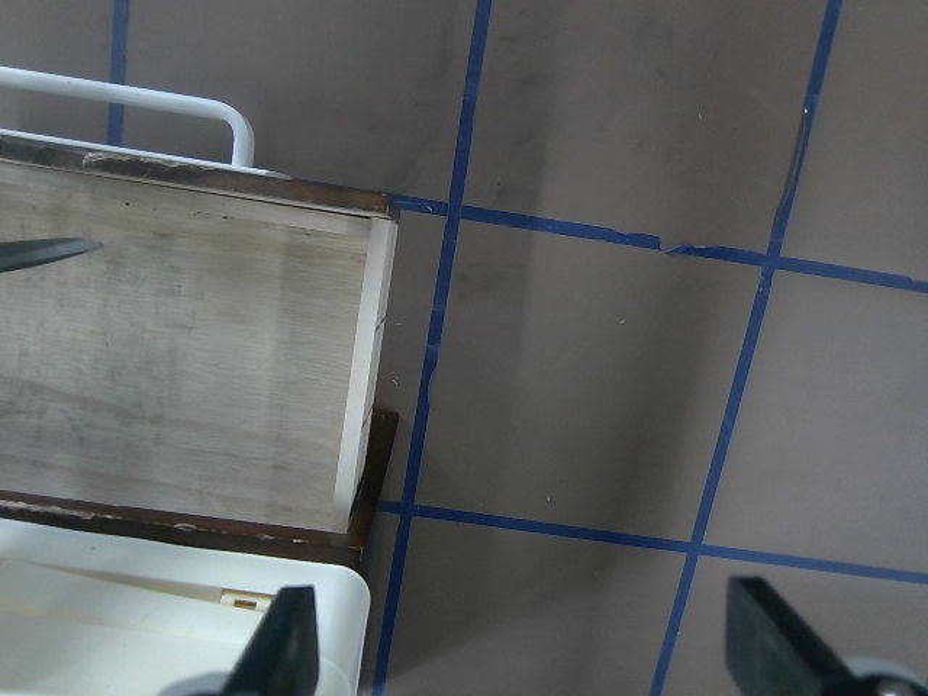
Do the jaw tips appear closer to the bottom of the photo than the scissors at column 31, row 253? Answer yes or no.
Yes.
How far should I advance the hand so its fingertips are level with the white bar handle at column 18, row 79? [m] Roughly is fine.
0.18 meters.
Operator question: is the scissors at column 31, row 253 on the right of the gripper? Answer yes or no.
No.
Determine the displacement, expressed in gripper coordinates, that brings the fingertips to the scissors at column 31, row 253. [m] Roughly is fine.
0.25 meters left; 0.09 meters up; 0.21 meters forward.
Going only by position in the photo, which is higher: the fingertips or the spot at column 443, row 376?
The spot at column 443, row 376.
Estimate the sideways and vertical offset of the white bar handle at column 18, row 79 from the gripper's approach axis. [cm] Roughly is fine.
23 centimeters left; 17 centimeters up.
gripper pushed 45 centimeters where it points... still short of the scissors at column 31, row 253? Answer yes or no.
No.
